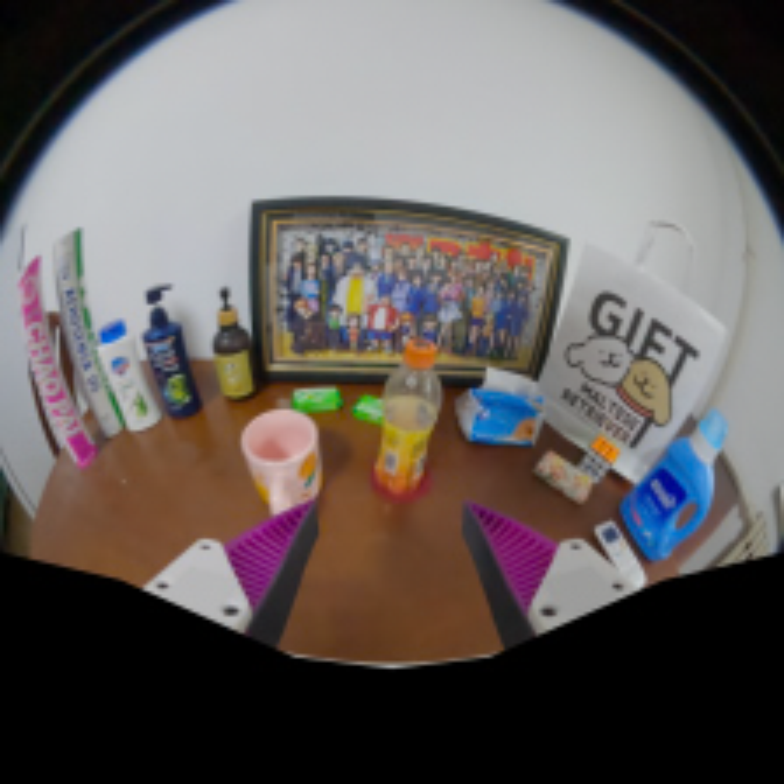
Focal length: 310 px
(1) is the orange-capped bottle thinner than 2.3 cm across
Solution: No
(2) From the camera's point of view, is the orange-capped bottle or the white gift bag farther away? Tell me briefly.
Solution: The white gift bag, I'd say.
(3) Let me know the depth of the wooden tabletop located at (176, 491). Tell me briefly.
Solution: 34.4 cm from the camera.
